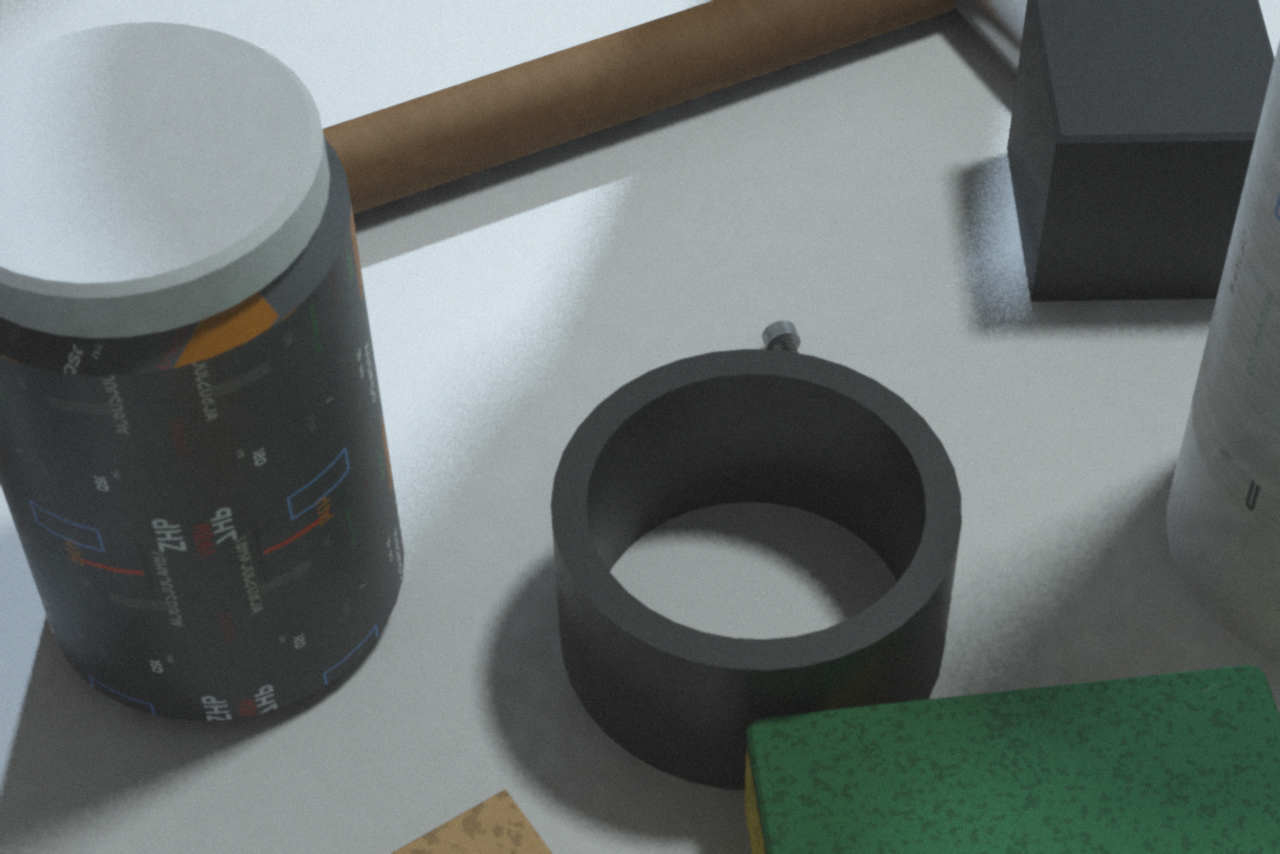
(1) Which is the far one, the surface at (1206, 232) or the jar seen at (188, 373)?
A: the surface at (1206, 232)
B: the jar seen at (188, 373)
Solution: A
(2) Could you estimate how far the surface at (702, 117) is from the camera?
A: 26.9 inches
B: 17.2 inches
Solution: A
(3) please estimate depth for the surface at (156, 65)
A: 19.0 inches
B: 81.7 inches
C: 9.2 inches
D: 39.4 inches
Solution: A
